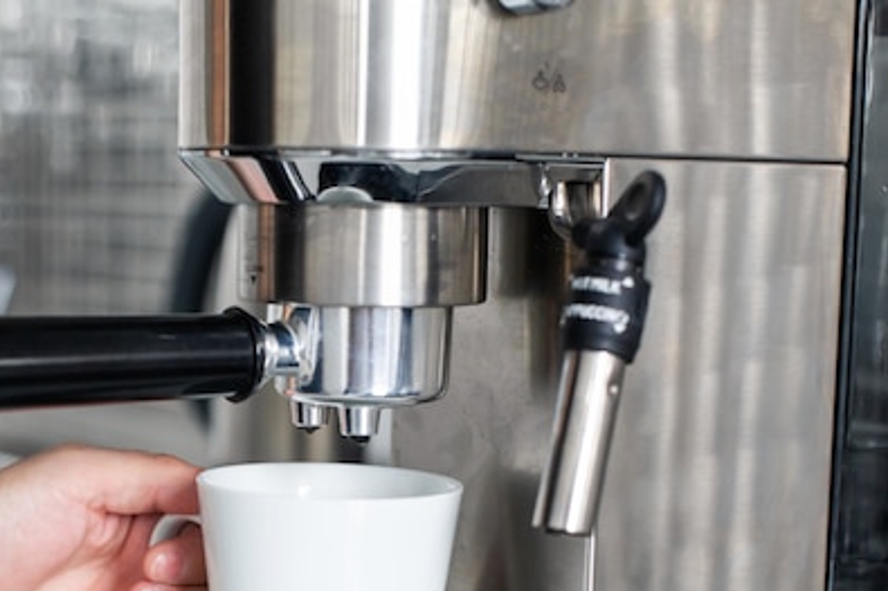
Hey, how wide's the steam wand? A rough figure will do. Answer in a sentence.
The steam wand has a width of 2 cm.
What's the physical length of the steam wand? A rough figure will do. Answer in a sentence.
In real life, the steam wand is about 11 cm long.
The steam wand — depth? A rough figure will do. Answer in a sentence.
The picture puts the steam wand at a depth of 84 cm.
